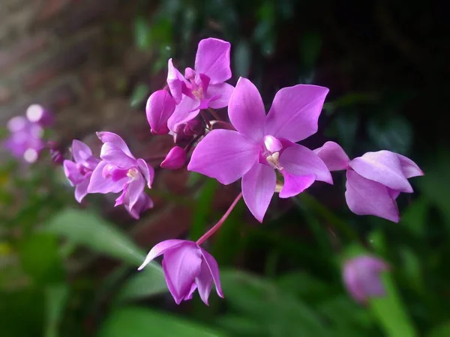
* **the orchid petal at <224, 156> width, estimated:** 1.5 cm.
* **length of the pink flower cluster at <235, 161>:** 10.2 cm.
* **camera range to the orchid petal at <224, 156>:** 18.9 cm.
